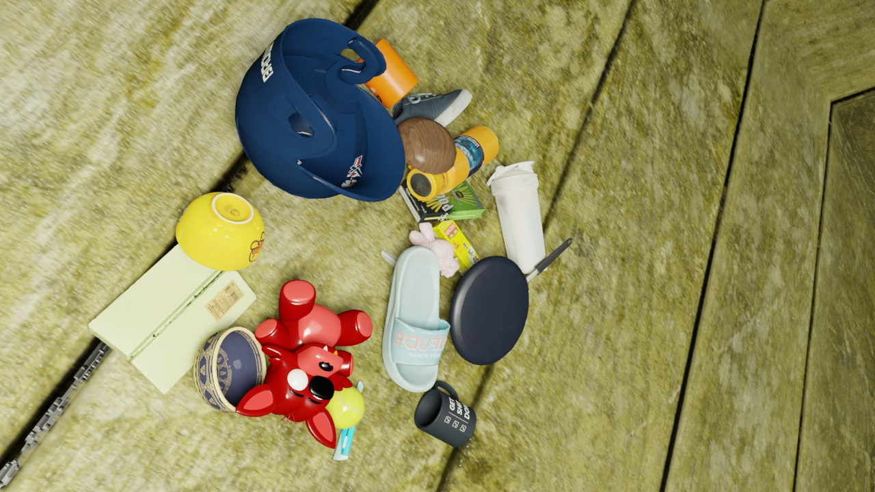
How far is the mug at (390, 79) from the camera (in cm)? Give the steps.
Edges: (375, 43), (412, 88)
True size across the view ~ 10.5 cm
Size in pixels = sqrt((412 - 375)**2 + (88 - 43)**2) = 58 px
Focal length ~ 630 px
Distance = focal length * true size / size in pixels = 630 * 10.5 / 58 = 114.1 cm
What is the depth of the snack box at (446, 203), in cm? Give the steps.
Edges: (404, 201), (481, 204)
True size across the view ~ 14.2 cm
Size in pixels = sqrt((481 - 404)**2 + (204 - 201)**2) = 77 px
Distance = focal length * true size / size in pixels = 630 * 14.2 / 77 = 116.2 cm
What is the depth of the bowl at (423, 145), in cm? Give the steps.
Edges: (403, 146), (455, 146)
True size across the view ~ 8.8 cm
Size in pixels = 455 - 403 = 52 px
Distance = focal length * true size / size in pixels = 630 * 8.8 / 52 = 106.6 cm
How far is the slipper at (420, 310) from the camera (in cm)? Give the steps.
Edges: (429, 248), (407, 390)
True size across the view ~ 23.6 cm
Size in pixels = sqrt((429 - 407)**2 + (390 - 248)**2) = 144 px
Distance = focal length * true size / size in pixels = 630 * 23.6 / 144 = 103.2 cm
